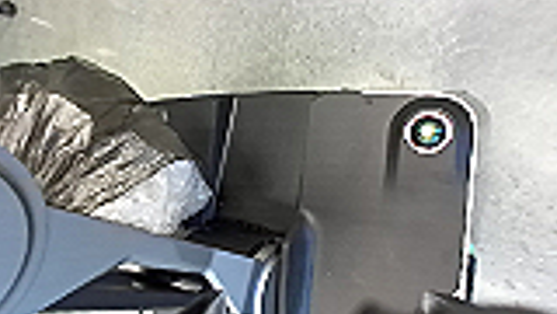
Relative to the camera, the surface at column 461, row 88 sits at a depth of 62.0 centimeters.
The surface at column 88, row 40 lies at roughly 121.8 centimeters from the camera.
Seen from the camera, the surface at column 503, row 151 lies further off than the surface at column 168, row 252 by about 29.1 centimeters.
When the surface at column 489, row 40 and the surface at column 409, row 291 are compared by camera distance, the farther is the surface at column 489, row 40.
